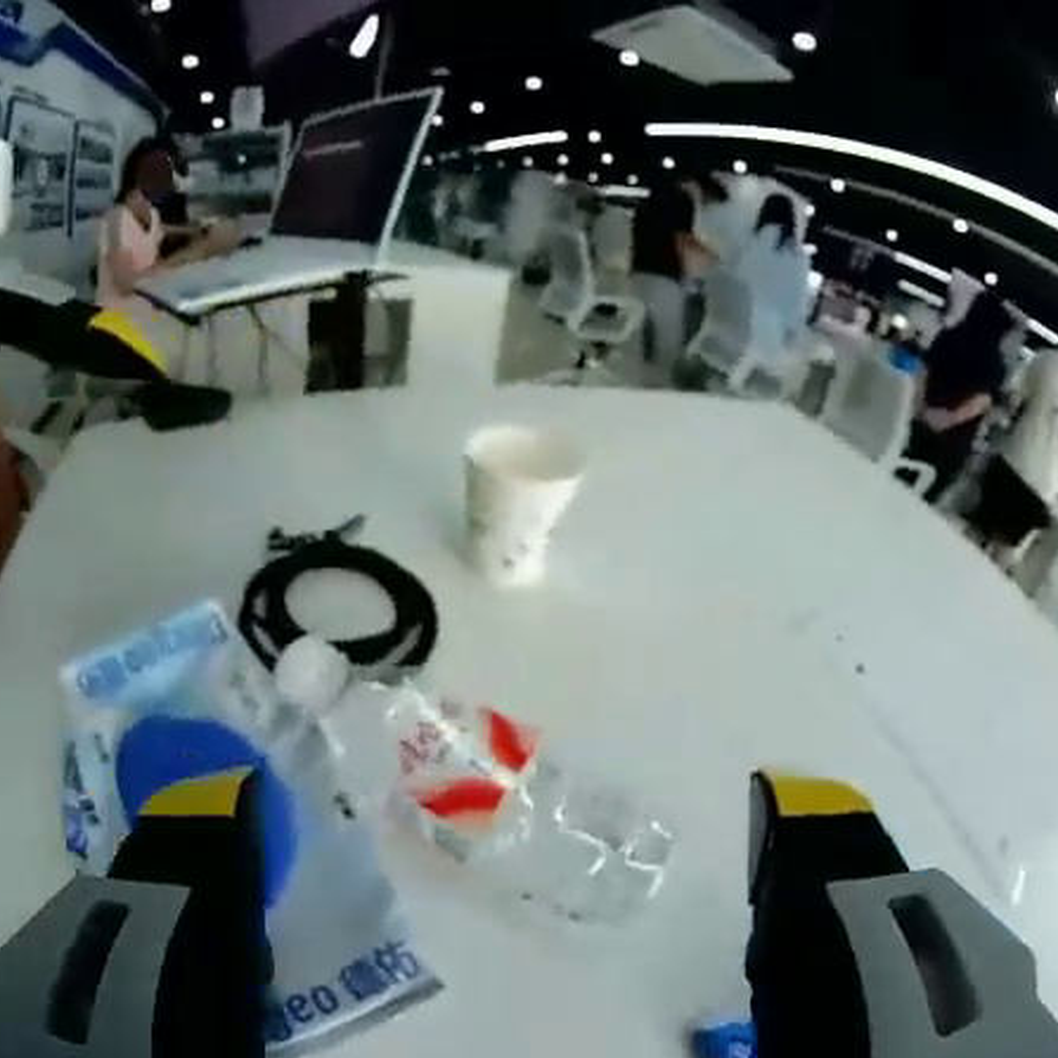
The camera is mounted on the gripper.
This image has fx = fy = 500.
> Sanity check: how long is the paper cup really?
roughly 102mm
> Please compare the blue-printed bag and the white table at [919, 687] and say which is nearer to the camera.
the blue-printed bag
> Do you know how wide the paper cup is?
roughly 60mm
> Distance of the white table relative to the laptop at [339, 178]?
roughly 845mm
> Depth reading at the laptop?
roughly 501mm
